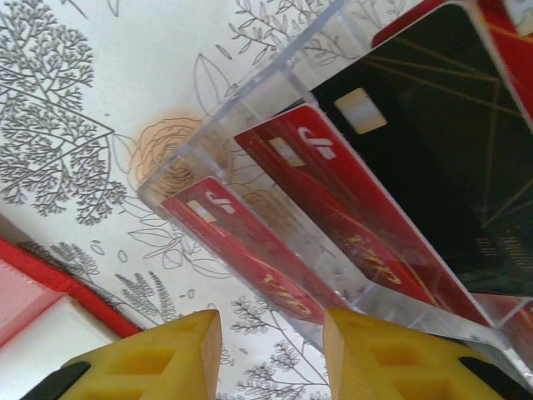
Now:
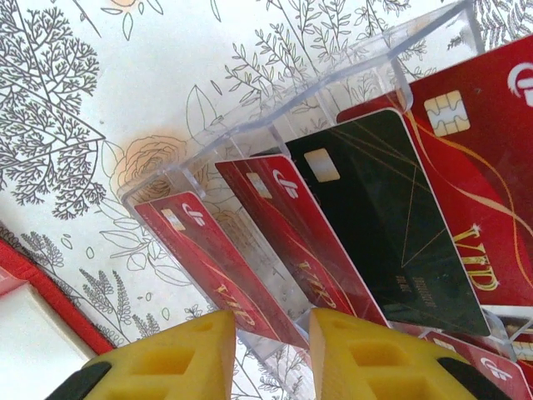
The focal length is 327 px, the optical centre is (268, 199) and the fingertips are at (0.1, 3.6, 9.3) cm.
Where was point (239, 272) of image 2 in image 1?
[282, 258]
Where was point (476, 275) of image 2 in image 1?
out of view
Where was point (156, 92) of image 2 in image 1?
[158, 71]
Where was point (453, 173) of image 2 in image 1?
out of view
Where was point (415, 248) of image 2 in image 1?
[502, 200]
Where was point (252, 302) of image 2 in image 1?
[302, 289]
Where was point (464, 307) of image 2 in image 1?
out of view
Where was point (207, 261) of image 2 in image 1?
[245, 250]
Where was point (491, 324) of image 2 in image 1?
out of view
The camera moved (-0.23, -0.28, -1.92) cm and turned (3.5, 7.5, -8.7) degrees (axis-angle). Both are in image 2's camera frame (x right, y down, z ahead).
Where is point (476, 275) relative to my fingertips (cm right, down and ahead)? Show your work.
In image 1: out of view, so can't triangulate
Estimated depth ≈ 10.9 cm
Right of the camera = (x - centre x) * depth / focal length = (476 - 268) * 10.9 / 327 = 6.9 cm
Down from the camera = (y - centre y) * depth / focal length = (275 - 199) * 10.9 / 327 = 2.5 cm
From the fingertips = (right, down, depth) - fingertips = (6.9, 2.5, 10.9) - (0.1, 3.6, 9.3) = (6.8, -1.1, 1.6) cm
Would closing now pinch that exact spot? no
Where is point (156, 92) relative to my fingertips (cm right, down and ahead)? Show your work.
In image 1: (158, 71)
Lens distortion: small
With the camera's turn undone = (158, 71) rotated by (-3.5, -7.5, 8.7) degrees = (132, 69)
Shift in x = 132 - 156 = -24 px
Pixels from centre = 132 - 268 = -136 px
Depth = (focal length * move right - pixels from centre * move ahead) / shift = (327 * (-0.23) - (-136) * (-1.92)) / (-24) = (-75.21 - 261.12) / (-24) = -336.33 / (-24) = 14.0 cm
Right of the camera = (x - centre x) * depth / focal length = (156 - 268) * 14.0 / 327 = -4.8 cm
Down from the camera = (y - centre y) * depth / focal length = (92 - 199) * 14.0 / 327 = -4.6 cm
From the fingertips = (right, down, depth) - fingertips = (-4.8, -4.6, 14.0) - (0.1, 3.6, 9.3) = (-4.9, -8.2, 4.7) cm
Would closing now pinch that exact spot? no
